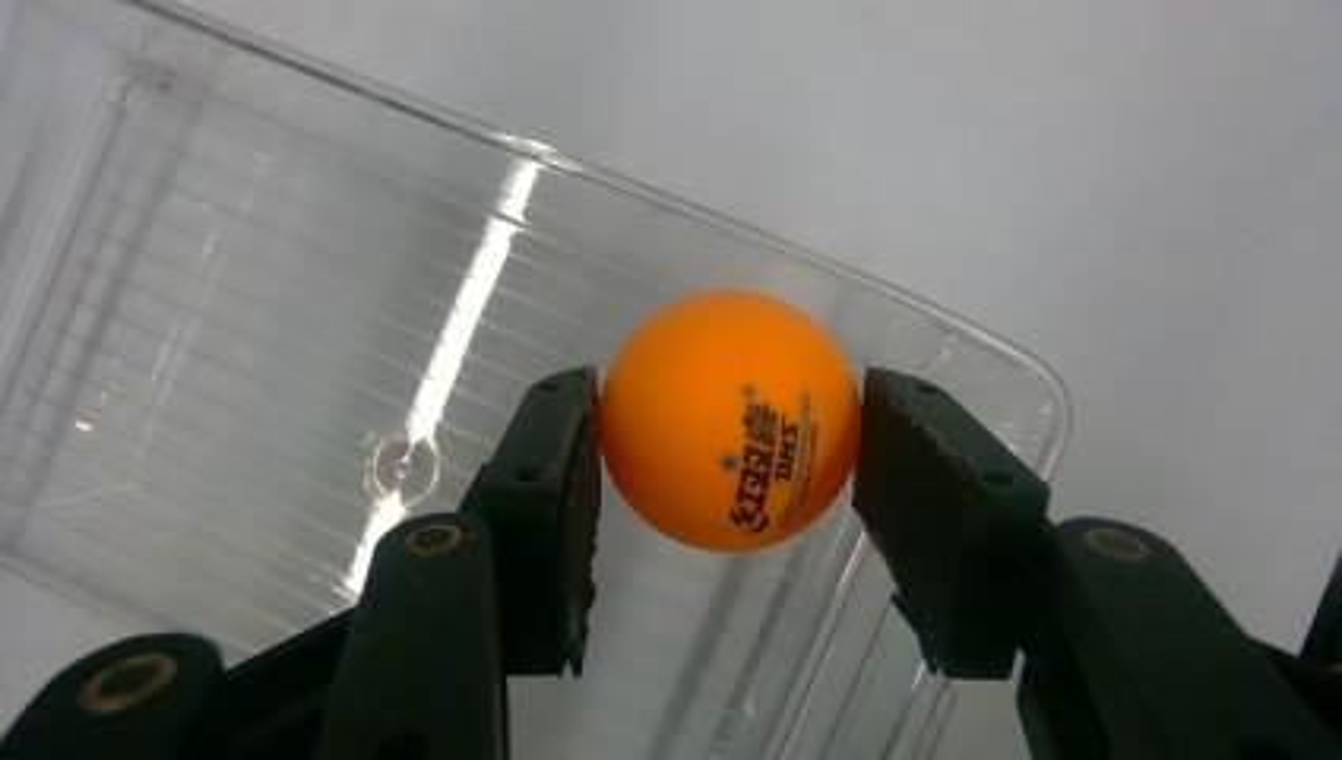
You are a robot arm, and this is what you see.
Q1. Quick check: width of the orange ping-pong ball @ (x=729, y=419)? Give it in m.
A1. 0.032 m

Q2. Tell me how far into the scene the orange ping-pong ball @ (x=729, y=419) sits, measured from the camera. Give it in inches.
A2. 3.1 in

